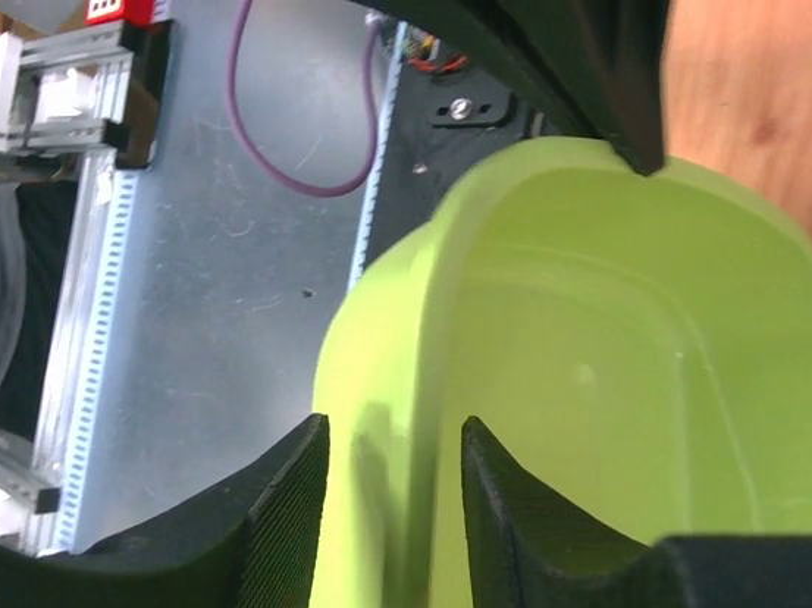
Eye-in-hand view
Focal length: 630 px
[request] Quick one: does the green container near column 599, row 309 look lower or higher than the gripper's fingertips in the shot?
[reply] In the shot, the green container near column 599, row 309 appears higher than the gripper's fingertips.
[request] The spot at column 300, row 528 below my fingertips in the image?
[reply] Yes.
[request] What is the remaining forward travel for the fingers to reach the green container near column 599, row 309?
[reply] It's 9.0 cm.
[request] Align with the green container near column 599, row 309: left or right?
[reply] Should be right.
